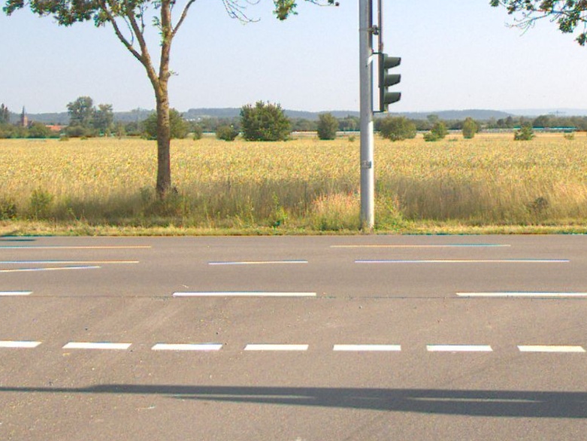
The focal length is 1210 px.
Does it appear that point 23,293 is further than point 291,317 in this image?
Yes

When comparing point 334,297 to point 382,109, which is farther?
point 382,109

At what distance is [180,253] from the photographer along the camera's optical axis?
60.3ft

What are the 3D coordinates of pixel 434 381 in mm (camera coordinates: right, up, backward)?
(911, -989, -7882)

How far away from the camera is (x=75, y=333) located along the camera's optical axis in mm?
10005

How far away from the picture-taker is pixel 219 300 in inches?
481

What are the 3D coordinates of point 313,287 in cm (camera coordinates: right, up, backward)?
(22, -70, -1338)

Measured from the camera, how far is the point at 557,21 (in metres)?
37.7

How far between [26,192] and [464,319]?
29.8 m

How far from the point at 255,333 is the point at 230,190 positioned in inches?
1002

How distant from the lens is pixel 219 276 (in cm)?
1479

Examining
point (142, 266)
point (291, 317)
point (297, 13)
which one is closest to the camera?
point (291, 317)

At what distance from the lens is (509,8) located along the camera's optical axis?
34991 mm

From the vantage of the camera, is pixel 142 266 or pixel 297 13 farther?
pixel 297 13

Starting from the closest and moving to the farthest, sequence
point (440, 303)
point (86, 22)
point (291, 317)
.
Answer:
point (291, 317), point (440, 303), point (86, 22)

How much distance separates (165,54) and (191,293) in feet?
68.8

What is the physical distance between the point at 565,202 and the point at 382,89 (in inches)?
502

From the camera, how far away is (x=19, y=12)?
35147 mm

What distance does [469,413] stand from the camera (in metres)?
6.99

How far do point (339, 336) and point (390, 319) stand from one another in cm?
105

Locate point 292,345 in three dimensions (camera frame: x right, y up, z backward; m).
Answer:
(0.00, -0.90, -9.38)

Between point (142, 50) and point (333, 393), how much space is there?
1029 inches

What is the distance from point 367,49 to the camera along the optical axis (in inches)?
975
